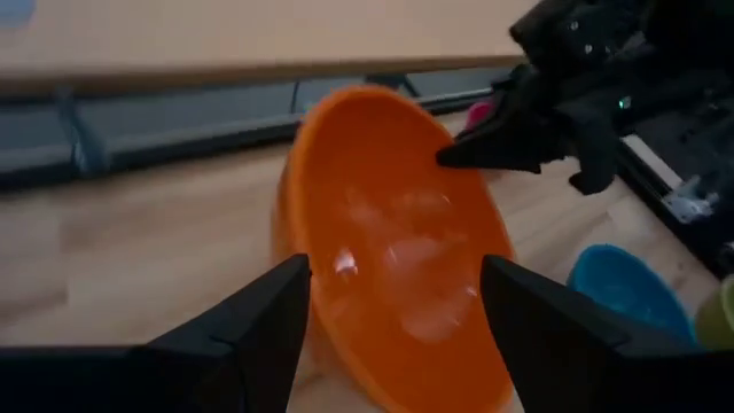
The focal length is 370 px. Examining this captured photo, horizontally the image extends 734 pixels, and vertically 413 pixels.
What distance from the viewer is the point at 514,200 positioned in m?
0.54

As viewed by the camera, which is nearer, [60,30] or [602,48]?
[602,48]

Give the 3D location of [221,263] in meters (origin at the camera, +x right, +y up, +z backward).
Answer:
(-0.135, -0.049, -0.338)

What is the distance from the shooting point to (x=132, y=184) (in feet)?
1.15

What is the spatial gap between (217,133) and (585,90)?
1.153ft

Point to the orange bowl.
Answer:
[390, 252]

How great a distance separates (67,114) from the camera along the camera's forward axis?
344 millimetres

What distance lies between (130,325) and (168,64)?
27.3 cm

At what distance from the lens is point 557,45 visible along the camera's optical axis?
260 mm

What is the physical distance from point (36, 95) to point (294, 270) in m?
0.40

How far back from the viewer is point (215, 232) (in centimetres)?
35.3

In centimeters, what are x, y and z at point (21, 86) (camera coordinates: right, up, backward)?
(-31.1, 11.0, -32.8)

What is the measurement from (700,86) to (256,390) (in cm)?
34.6

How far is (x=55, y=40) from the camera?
362 mm

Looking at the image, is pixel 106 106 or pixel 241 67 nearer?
pixel 106 106

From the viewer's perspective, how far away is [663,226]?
0.65 metres

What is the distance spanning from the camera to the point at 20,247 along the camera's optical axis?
28.9 centimetres

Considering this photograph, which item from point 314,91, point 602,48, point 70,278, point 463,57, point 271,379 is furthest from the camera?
point 463,57
